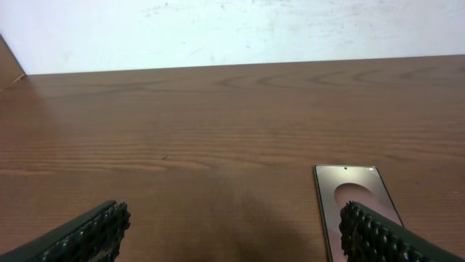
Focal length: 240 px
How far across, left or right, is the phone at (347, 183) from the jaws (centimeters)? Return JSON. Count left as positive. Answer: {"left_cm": -13.4}
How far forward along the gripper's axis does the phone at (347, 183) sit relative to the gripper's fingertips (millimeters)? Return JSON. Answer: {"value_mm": 151}
